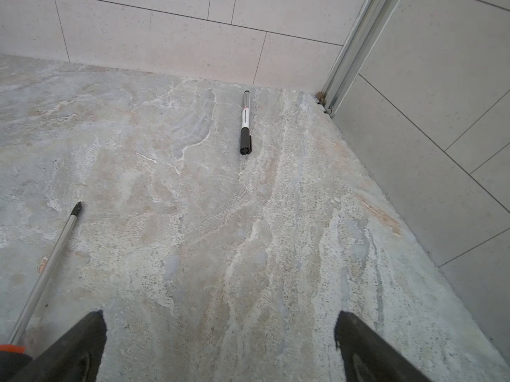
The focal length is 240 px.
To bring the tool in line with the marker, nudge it right.
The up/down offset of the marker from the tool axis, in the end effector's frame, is 0.3 cm up.
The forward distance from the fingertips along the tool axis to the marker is 22.1 cm.
